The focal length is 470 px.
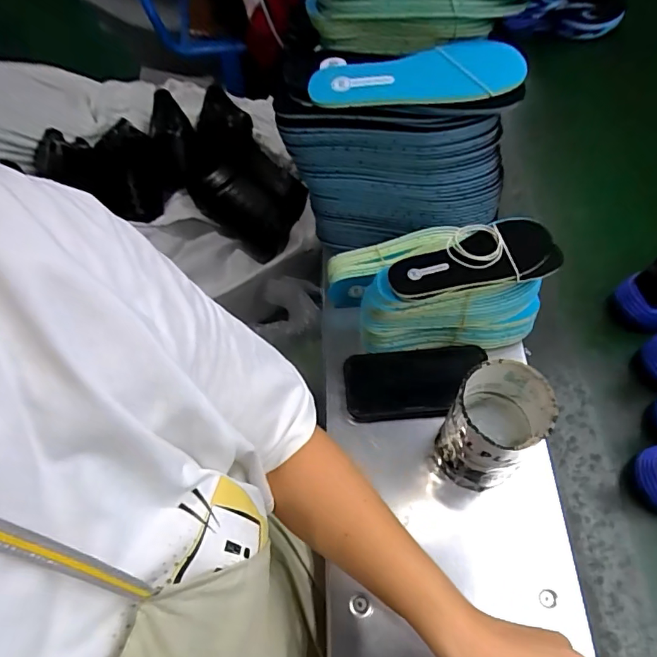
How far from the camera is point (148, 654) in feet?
0.589

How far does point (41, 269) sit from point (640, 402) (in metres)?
0.586

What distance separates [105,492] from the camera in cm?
18.9

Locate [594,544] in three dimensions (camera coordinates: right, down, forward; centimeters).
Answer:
(26.8, 21.7, 42.6)

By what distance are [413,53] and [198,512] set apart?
47.9 centimetres

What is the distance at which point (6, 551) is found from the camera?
15.8 centimetres

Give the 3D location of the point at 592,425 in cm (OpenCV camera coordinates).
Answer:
(30.1, 11.3, 50.2)

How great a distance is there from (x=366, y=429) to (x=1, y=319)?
39.5 cm

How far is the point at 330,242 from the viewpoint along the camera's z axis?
646mm

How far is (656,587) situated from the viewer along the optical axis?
0.403 meters

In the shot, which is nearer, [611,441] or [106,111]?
[611,441]

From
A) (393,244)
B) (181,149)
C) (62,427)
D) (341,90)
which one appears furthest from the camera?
(181,149)

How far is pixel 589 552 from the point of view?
1.387 ft

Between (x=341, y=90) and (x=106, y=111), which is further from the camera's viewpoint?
(x=106, y=111)

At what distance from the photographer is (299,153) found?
1.772 ft

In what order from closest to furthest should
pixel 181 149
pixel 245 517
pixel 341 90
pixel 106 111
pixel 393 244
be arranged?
pixel 245 517, pixel 341 90, pixel 393 244, pixel 181 149, pixel 106 111

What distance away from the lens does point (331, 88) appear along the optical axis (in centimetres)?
49.0

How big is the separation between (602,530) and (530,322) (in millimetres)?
233

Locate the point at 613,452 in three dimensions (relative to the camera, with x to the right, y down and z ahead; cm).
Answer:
(31.5, 13.9, 48.2)

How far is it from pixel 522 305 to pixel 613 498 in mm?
225

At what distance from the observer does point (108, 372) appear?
0.187 m

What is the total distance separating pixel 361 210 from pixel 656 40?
0.878 metres

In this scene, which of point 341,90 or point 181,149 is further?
point 181,149
